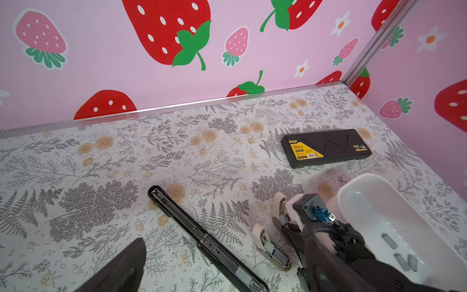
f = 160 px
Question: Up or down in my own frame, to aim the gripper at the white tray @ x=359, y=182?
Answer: In gripper coordinates, the vertical direction toward the white tray @ x=359, y=182 is down.

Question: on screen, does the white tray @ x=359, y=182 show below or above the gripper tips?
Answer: The white tray @ x=359, y=182 appears above the gripper tips in the photo.

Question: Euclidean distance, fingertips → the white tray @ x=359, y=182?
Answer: The fingertips are 16 inches from the white tray @ x=359, y=182.

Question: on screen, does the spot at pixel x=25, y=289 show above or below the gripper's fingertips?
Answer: The spot at pixel x=25, y=289 appears below the gripper's fingertips in the image.

